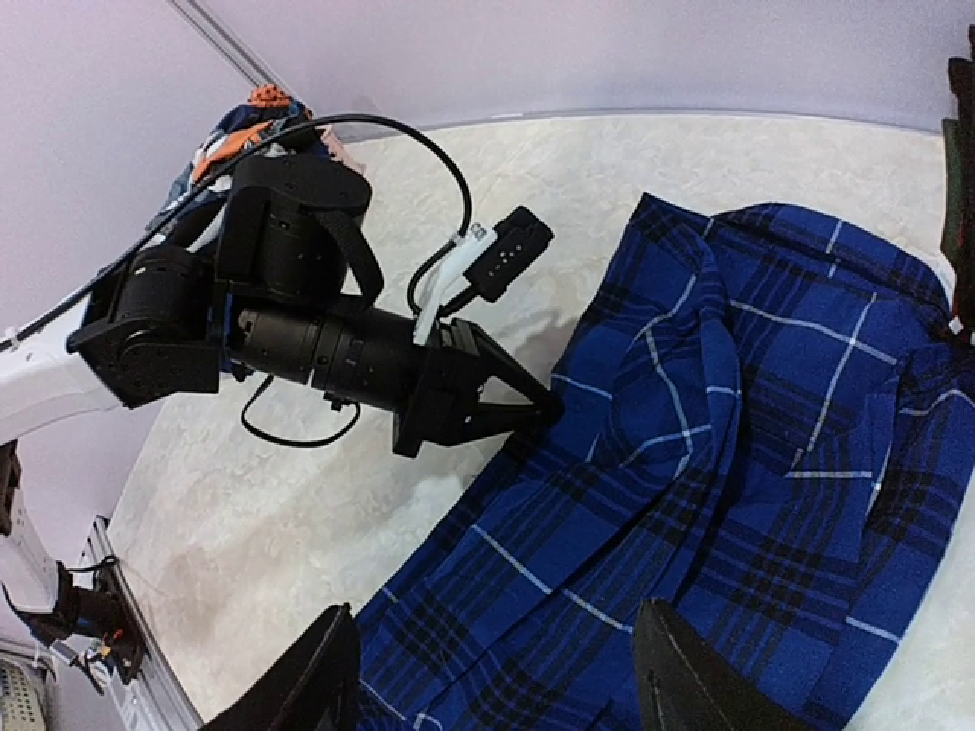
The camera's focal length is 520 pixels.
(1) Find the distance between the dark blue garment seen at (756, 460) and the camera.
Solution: about 254 mm
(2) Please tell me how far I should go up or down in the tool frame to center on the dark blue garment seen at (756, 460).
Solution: 67 mm down
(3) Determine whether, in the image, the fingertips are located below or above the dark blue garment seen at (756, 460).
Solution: below
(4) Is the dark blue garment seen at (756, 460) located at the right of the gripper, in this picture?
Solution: yes
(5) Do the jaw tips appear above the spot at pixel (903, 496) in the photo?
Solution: no
